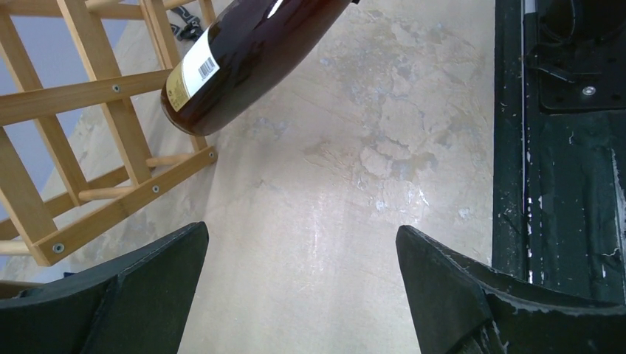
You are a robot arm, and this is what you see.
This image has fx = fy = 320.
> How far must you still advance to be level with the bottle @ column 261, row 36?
Still 16.7 cm.
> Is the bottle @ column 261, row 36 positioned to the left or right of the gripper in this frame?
Left!
